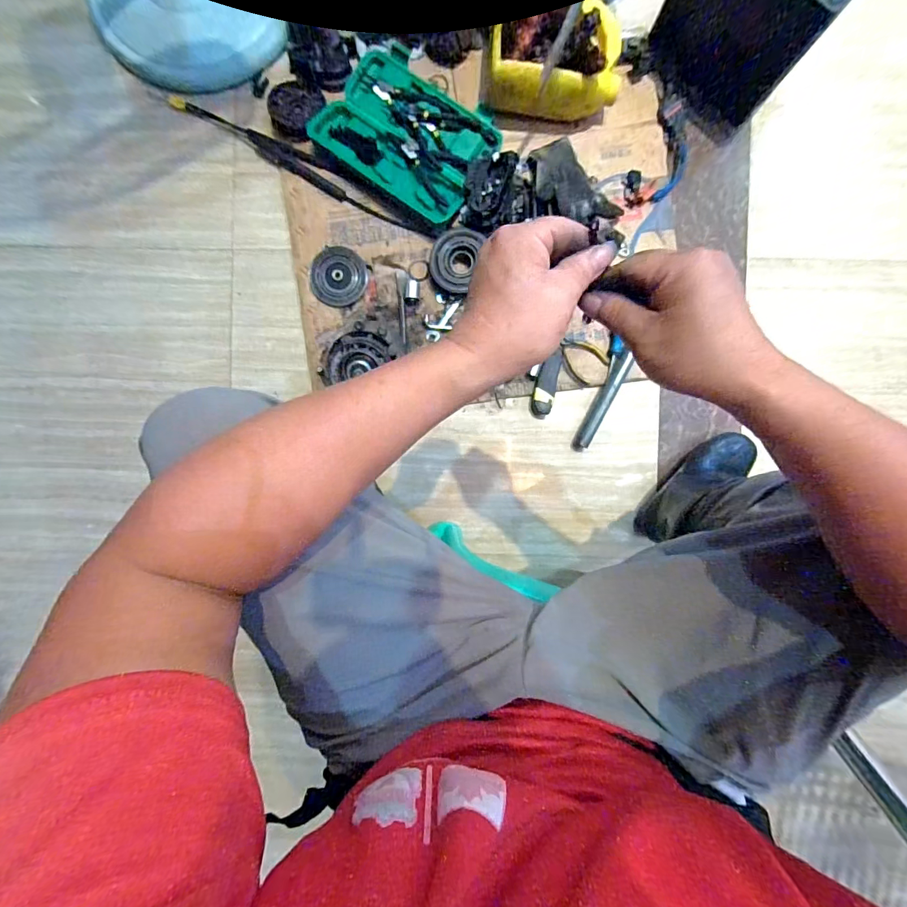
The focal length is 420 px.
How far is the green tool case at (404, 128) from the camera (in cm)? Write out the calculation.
Edges: (322, 108), (458, 213)
Real size ≈ 30.8 cm
Size in the image = √((458 − 322)² + (213 − 108)²) = 172 px
Distance = focal length × real size ÷ size in the image = 420 × 30.8 ÷ 172 = 75.2 cm
